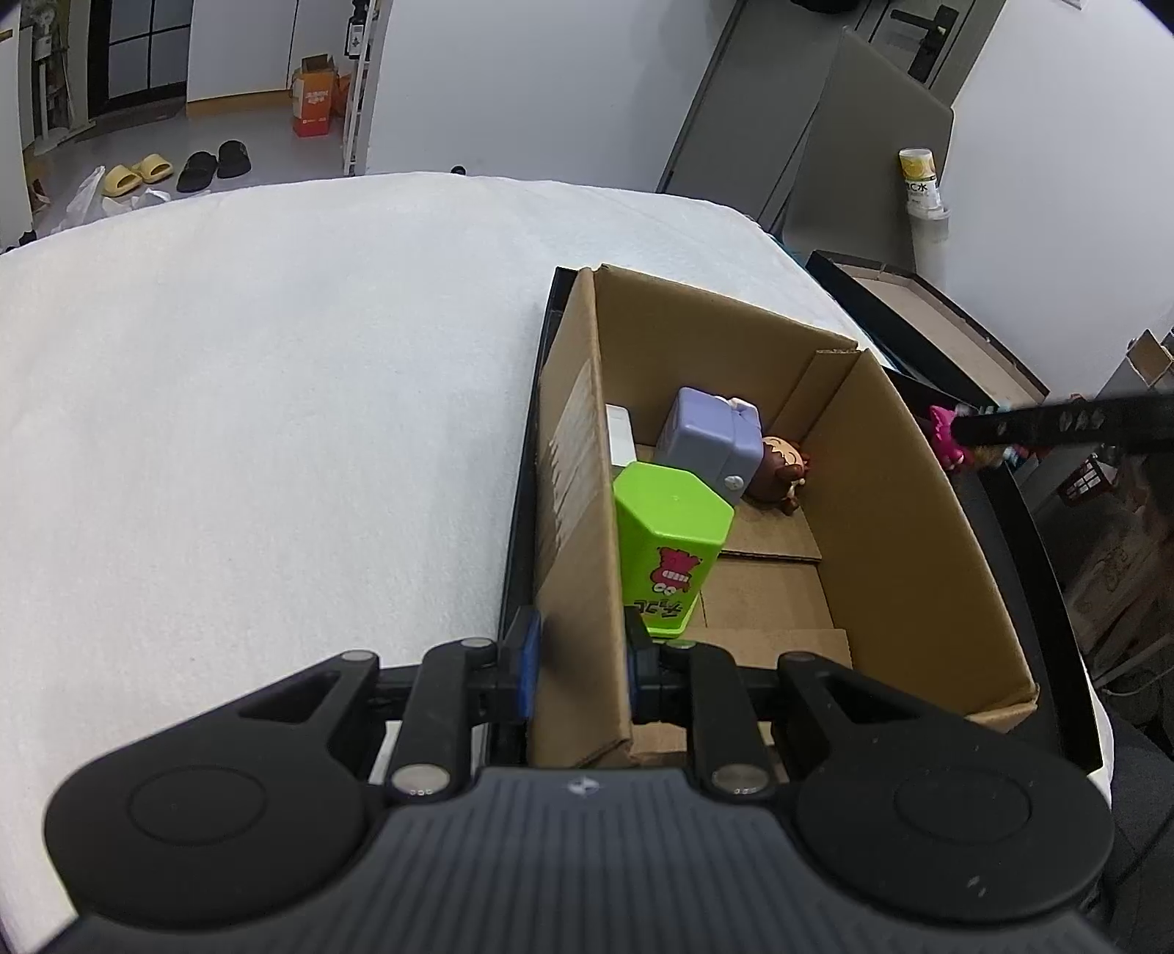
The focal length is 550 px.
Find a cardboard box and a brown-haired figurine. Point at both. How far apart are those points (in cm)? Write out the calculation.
Cardboard box: at (890, 568), depth ~ 21.4 cm
Brown-haired figurine: at (784, 468), depth ~ 26.5 cm
Gap in the image plane ~ 5.7 cm
Depth gap = 26.5 - 21.4 = 5.1 cm
Distance = sqrt(gap in the image plane**2 + depth gap**2) = sqrt(5.7**2 + 5.1**2) = 7.6 cm
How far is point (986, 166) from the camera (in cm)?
67.0
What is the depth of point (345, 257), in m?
0.350
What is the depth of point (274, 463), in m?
0.234
